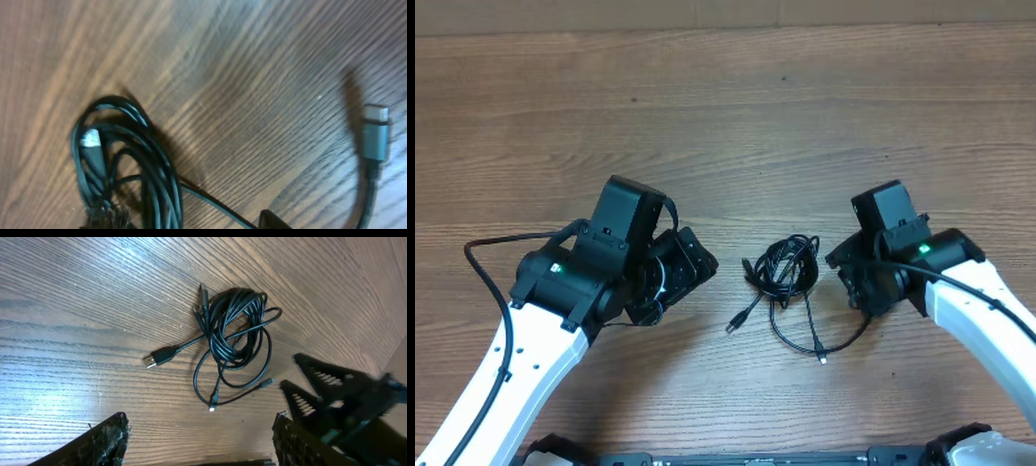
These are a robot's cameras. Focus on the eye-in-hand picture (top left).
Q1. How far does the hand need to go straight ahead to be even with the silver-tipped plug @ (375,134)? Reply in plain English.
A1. Still 1.1 inches.

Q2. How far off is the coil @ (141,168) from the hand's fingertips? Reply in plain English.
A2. Close to 3.3 inches.

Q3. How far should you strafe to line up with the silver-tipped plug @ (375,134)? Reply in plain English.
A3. My estimate is 3.2 inches to the right.

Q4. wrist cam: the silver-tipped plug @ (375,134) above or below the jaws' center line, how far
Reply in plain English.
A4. I'd say 0.9 inches up.

